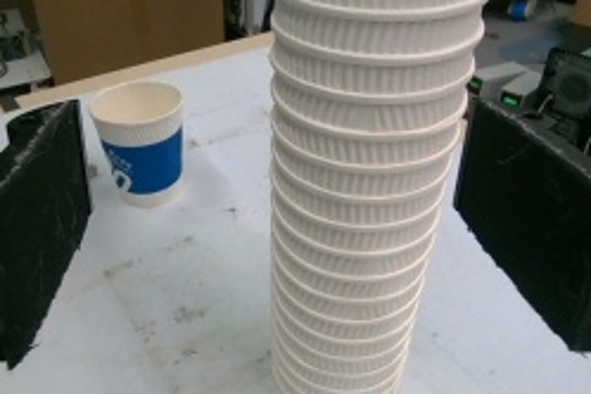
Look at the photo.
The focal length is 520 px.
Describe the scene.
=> A tall stack of white ribbed paper cups stands on a pale, marked work surface, with a lone cup with a blue band to its left. Black gripper fingers show at both sides of the view. Behind the table are a brown cardboard-like panel and some electronic equipment.
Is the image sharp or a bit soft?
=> A bit soft and low resolution
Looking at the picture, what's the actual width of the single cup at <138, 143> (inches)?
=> About 2.5 in
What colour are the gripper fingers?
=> Black
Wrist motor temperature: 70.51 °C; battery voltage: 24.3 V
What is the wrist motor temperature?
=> The wrist motor temperature is 70.51 °C.
